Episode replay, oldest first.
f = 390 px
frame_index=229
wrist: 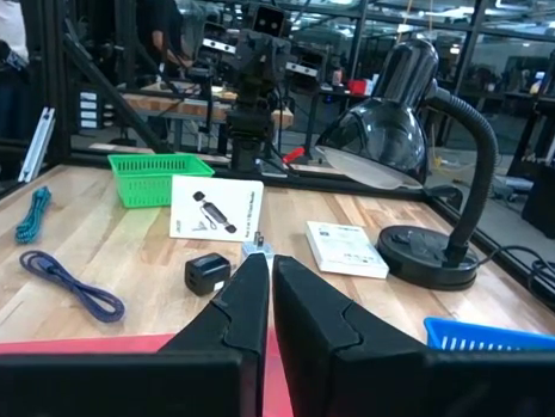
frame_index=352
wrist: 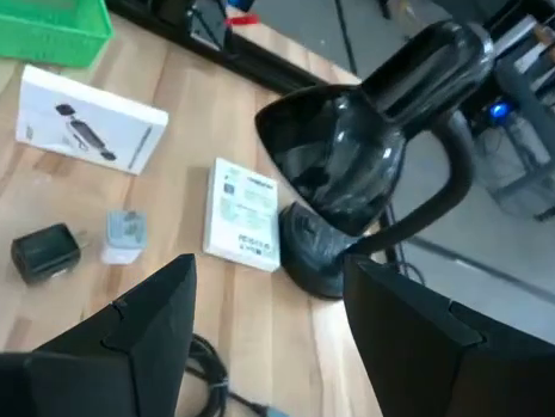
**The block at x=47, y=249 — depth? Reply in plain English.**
Relative to the camera, the block at x=47, y=249 sits at a depth of 269 mm.

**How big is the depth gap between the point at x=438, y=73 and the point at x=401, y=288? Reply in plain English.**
How much farther the point at x=438, y=73 is than the point at x=401, y=288 from the camera: 182 mm.

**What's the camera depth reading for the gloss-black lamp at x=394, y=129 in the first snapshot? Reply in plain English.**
The camera is separated from the gloss-black lamp at x=394, y=129 in the first snapshot by 425 mm.

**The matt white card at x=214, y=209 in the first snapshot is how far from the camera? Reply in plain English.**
In camera coordinates, the matt white card at x=214, y=209 in the first snapshot has a depth of 501 mm.

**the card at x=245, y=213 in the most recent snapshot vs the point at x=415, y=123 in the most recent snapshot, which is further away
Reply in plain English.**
Of the card at x=245, y=213 in the most recent snapshot and the point at x=415, y=123 in the most recent snapshot, the more remote from the camera is the card at x=245, y=213 in the most recent snapshot.

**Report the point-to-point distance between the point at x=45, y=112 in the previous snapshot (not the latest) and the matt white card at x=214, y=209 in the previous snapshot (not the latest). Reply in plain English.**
The actual distance between the point at x=45, y=112 in the previous snapshot (not the latest) and the matt white card at x=214, y=209 in the previous snapshot (not the latest) is close to 417 mm.

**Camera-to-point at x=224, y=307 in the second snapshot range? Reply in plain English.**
The point at x=224, y=307 in the second snapshot has a depth from the camera of 366 mm.

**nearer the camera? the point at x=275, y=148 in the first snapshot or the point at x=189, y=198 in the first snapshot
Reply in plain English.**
Between the point at x=275, y=148 in the first snapshot and the point at x=189, y=198 in the first snapshot, the one closer to the camera is the point at x=189, y=198 in the first snapshot.

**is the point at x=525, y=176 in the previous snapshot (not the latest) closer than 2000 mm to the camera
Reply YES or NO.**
NO

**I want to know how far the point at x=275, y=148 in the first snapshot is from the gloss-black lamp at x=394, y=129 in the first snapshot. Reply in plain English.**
A straight line from the point at x=275, y=148 in the first snapshot to the gloss-black lamp at x=394, y=129 in the first snapshot would be 382 mm long.

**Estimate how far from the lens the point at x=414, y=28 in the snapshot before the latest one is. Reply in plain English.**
The point at x=414, y=28 in the snapshot before the latest one lies at roughly 4580 mm from the camera.

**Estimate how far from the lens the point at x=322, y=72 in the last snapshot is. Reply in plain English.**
The picture puts the point at x=322, y=72 in the last snapshot at a depth of 735 mm.

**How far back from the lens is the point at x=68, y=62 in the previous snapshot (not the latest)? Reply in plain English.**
The camera depth at the point at x=68, y=62 in the previous snapshot (not the latest) is 662 mm.

